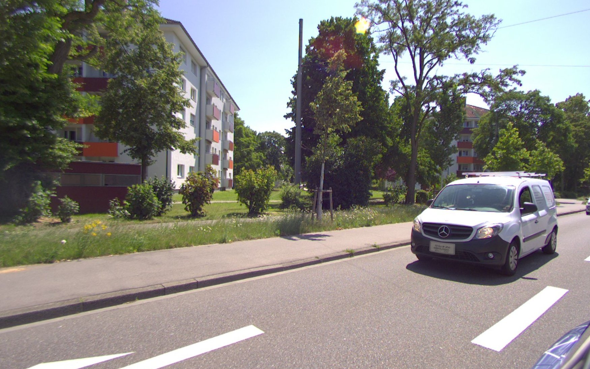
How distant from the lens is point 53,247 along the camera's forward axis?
6.13 meters

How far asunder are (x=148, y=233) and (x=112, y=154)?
959 inches

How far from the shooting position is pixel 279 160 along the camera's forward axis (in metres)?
75.3

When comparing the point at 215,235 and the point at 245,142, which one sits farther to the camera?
the point at 245,142

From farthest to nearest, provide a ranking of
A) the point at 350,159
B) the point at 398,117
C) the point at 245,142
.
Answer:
the point at 245,142, the point at 398,117, the point at 350,159

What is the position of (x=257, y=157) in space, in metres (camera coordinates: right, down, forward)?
(-8.00, -5.49, 70.57)

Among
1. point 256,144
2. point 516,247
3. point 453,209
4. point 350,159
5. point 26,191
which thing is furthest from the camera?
point 256,144

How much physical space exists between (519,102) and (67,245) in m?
52.4

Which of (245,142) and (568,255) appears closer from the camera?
(568,255)

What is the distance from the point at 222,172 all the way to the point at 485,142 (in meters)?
35.0

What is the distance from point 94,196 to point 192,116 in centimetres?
2240

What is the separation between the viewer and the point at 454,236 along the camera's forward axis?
602 cm

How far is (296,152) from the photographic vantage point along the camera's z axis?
74.4 ft

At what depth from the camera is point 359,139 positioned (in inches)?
731

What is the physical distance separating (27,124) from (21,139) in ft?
2.56

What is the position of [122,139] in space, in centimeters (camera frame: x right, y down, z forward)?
(-972, -245, 1871)

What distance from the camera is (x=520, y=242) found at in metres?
6.15

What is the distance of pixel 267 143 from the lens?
251 feet

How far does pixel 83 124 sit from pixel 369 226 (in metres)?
27.3

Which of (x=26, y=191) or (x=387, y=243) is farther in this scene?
(x=26, y=191)

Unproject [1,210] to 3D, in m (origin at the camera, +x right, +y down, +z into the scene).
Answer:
(-9.34, 0.80, 10.43)

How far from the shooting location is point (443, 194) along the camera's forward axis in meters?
7.53

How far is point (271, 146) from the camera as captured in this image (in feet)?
252
